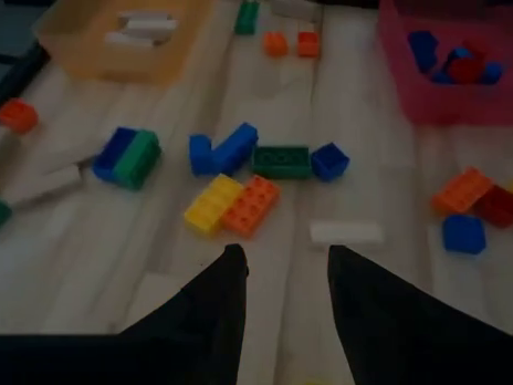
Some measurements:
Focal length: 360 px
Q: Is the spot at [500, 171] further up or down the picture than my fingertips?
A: up
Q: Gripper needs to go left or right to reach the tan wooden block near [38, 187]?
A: left
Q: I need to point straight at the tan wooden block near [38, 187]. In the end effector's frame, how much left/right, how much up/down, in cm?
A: left by 24.4 cm and down by 5.8 cm
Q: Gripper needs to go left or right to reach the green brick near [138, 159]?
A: left
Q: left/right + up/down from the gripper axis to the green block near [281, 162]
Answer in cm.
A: right by 1.4 cm and down by 3.7 cm
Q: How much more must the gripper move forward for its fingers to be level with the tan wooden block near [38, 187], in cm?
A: approximately 26.2 cm
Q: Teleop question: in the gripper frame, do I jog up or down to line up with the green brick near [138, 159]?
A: down
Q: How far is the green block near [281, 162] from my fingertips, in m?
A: approximately 0.291 m
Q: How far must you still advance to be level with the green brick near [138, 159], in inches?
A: approximately 10.9 in
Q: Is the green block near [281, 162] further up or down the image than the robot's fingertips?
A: up
